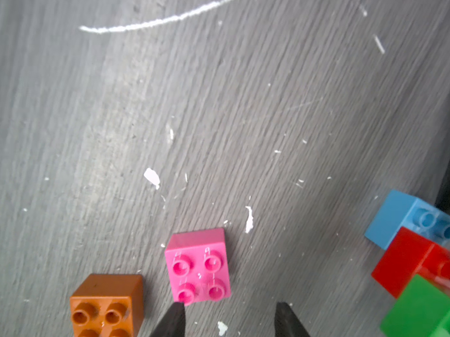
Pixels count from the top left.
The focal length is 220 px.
Should the hand be moved left or right to match up with the lego at pixel column 197, row 264? Tell me briefly.
Left, judging by the image.
Along the approach direction, how far is the lego at pixel column 197, row 264 past the fingertips? Tell me briefly.
The lego at pixel column 197, row 264: 0.022 m.
Up-down offset from the TCP line to the lego at pixel column 197, row 264, per the wrist camera? Tell me briefly.
A correction of 0.004 m up.
